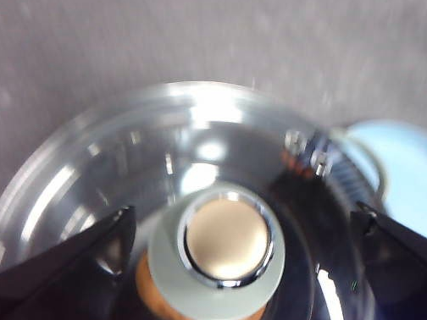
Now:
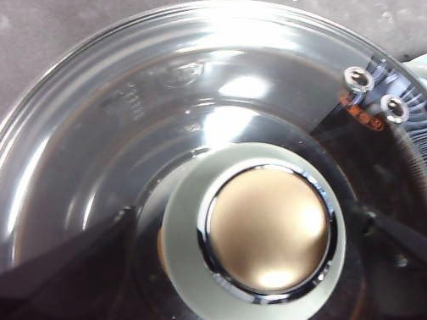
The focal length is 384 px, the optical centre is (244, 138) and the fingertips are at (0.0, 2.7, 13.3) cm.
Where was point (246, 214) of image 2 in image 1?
[212, 230]
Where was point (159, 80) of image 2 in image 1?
[147, 146]
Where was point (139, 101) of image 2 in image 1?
[130, 159]
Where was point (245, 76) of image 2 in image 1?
[213, 142]
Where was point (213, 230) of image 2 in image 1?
[190, 241]
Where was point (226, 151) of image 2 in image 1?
[197, 191]
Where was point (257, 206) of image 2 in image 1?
[218, 223]
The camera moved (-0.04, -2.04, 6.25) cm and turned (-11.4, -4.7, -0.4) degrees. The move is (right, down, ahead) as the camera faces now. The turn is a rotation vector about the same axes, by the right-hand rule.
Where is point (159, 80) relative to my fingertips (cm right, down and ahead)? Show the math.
In image 1: (147, 146)
Lens distortion: small
Without the rotation = (147, 146) rotated by (11.4, 4.7, 0.4) degrees = (179, 69)
Shift in x = 179 - 159 = 20 px
Pixels from centre = 179 - 244 = -65 px
Depth = (focal length * move right - pixels from centre * move ahead) / shift = (384 * (-0.04) - (-65) * 6.25) / 20 = (-15.36 - (-406.25)) / 20 = 390.89 / 20 = 19.5 cm
Right of the camera = (x - centre x) * depth / focal length = (159 - 244) * 19.5 / 384 = -4.3 cm
Down from the camera = (y - centre y) * depth / focal length = (80 - 138) * 19.5 / 384 = -2.9 cm
From the fingertips = (right, down, depth) - fingertips = (-4.3, -2.9, 19.5) - (0.0, 2.7, 13.3) = (-4.3, -5.6, 6.2) cm
Between the fingers? no
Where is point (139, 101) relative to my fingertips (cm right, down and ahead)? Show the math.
In image 1: (130, 159)
Lens distortion: small
Without the rotation = (130, 159) rotated by (11.4, 4.7, 0.4) degrees = (163, 82)
Shift in x = 163 - 139 = 24 px
Pixels from centre = 163 - 244 = -81 px
Depth = (focal length * move right - pixels from centre * move ahead) / shift = (384 * (-0.04) - (-81) * 6.25) / 24 = (-15.36 - (-506.25)) / 24 = 490.89 / 24 = 20.5 cm
Right of the camera = (x - centre x) * depth / focal length = (139 - 244) * 20.5 / 384 = -5.6 cm
Down from the camera = (y - centre y) * depth / focal length = (101 - 138) * 20.5 / 384 = -2.0 cm
From the fingertips = (right, down, depth) - fingertips = (-5.6, -2.0, 20.5) - (0.0, 2.7, 13.3) = (-5.6, -4.7, 7.2) cm
Between the fingers? no
